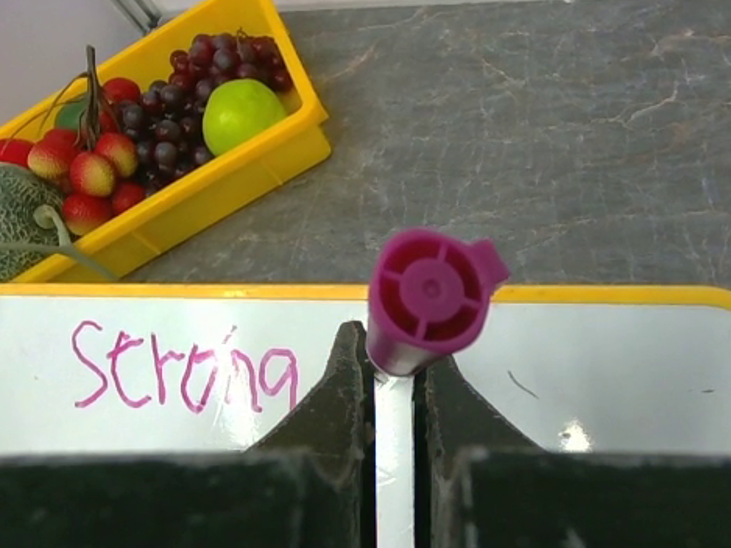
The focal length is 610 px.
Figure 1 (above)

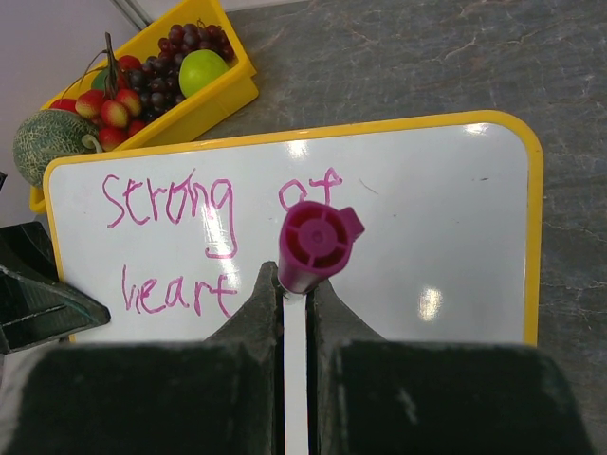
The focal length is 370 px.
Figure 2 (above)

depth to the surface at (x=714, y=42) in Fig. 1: 42.7 cm
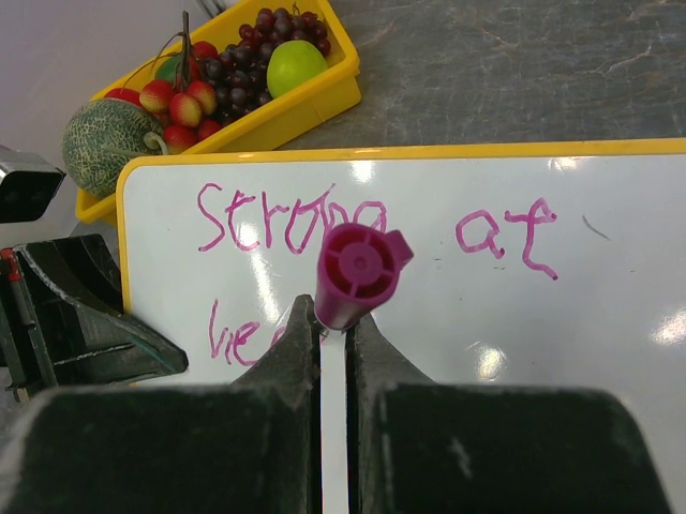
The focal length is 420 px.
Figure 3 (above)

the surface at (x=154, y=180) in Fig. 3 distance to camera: 25.6 cm
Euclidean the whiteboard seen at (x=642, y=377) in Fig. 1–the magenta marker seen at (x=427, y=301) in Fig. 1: 13.7 cm
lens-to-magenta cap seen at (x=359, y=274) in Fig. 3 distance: 6.9 cm
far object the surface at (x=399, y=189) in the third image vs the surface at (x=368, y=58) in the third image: the surface at (x=368, y=58) in the third image
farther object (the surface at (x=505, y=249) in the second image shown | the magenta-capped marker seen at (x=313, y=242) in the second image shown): the surface at (x=505, y=249) in the second image shown
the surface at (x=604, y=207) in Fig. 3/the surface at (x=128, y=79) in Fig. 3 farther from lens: the surface at (x=128, y=79) in Fig. 3
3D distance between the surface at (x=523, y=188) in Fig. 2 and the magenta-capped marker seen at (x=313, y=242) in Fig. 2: 14.7 cm
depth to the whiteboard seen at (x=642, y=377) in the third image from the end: 18.4 cm
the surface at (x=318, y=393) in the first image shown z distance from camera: 11.0 cm
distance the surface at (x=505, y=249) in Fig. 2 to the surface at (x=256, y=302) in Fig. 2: 13.1 cm
